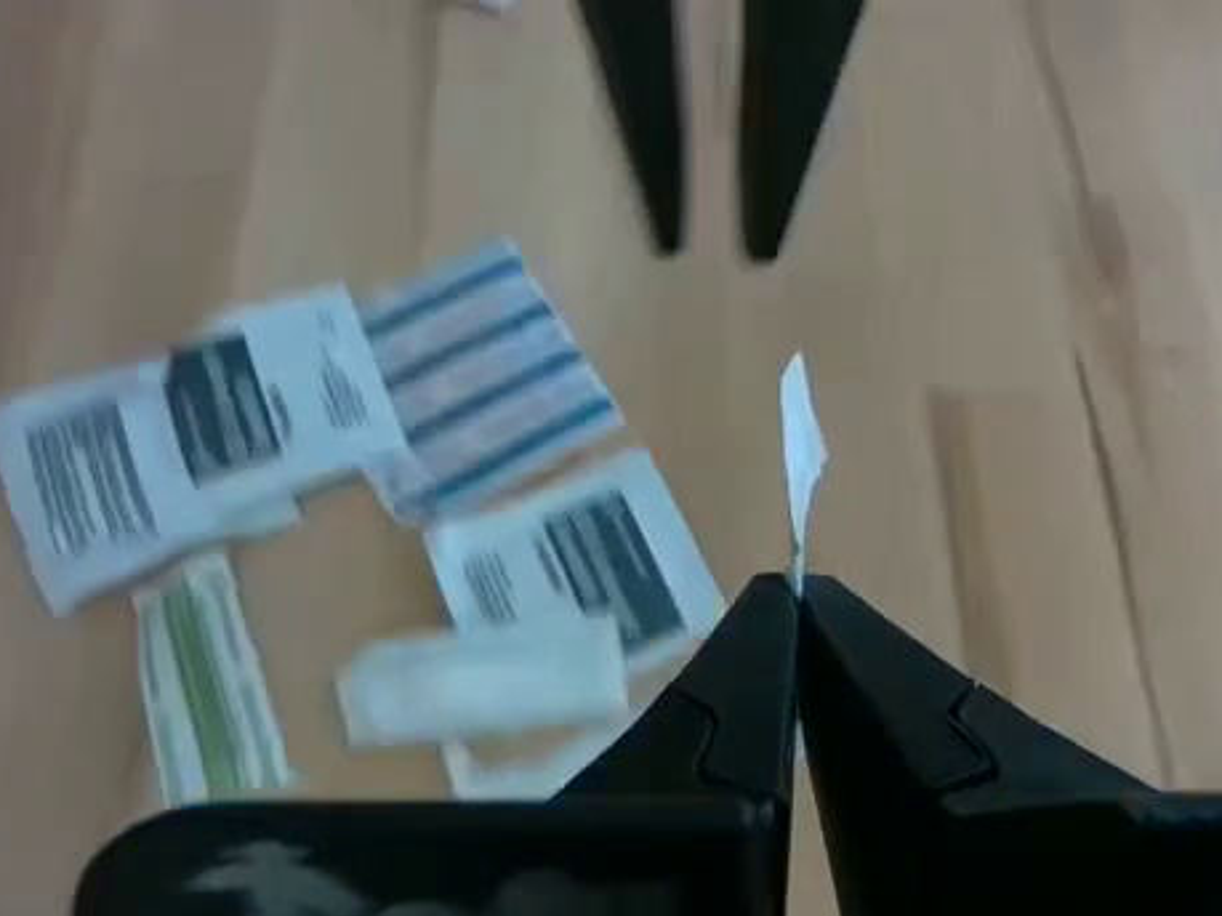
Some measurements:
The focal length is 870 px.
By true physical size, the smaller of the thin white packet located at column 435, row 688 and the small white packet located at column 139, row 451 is the thin white packet.
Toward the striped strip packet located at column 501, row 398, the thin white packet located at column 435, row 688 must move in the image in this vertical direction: up.
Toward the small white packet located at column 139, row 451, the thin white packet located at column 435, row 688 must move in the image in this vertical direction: up.
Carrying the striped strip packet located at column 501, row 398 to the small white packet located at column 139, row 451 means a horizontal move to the left in the frame.
